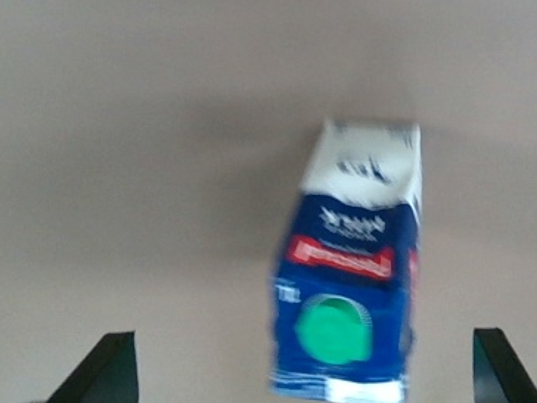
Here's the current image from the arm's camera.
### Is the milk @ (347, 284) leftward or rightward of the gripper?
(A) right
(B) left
(A)

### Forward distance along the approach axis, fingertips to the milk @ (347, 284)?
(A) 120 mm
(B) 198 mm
(A)

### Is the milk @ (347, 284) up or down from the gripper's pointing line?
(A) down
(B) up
(A)

